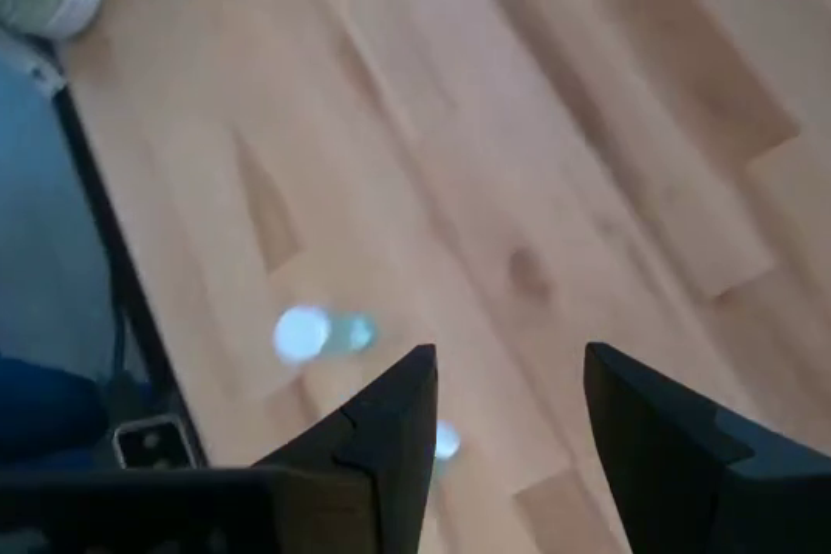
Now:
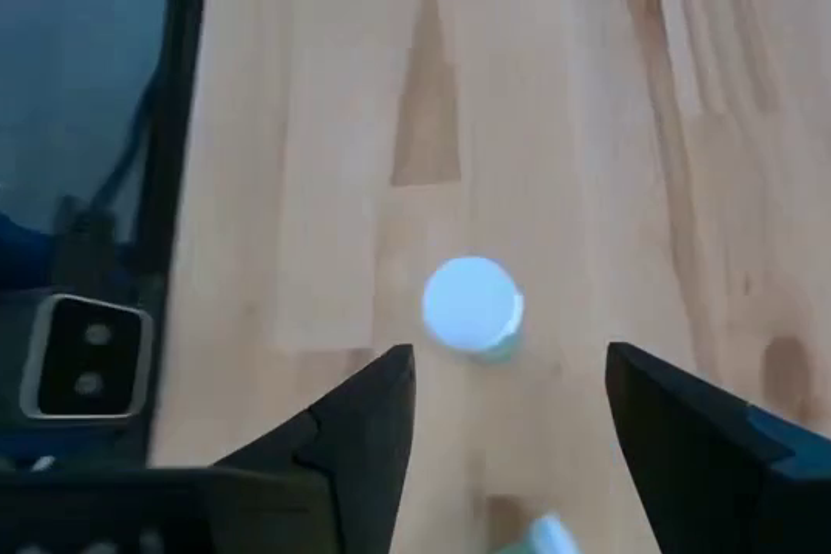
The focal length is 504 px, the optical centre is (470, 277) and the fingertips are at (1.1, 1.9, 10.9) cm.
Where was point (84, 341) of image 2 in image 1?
[144, 446]
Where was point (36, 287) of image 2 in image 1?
[105, 431]
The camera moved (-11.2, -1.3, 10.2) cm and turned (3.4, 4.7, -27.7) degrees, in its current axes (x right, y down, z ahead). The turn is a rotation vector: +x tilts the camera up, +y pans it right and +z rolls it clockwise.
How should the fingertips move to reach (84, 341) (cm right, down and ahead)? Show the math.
Same point in image 1: (144, 446)
Lens distortion: small
Corrected for the turn = (144, 446) rotated by (-3.4, -4.7, 27.7) degrees = (25, 294)
Parallax in x = 25 - 84 = -59 px
Pixels from centre = 25 - 470 = -445 px
Depth = (focal length * move right - pixels from centre * move ahead) / parallax = (504 * (-11.2) - (-445) * 10.2) / (-59) = (-5644.8 - (-4539)) / (-59) = -1105.8 / (-59) = 18.7 cm
Right of the camera ≈ -14.6 cm
Down from the camera ≈ 2.4 cm
Offset = (right, down, depth) - fingertips = (-14.6, 2.4, 18.7) - (1.1, 1.9, 10.9) = (-15.7, 0.5, 7.8) cm
Between the fingers? no
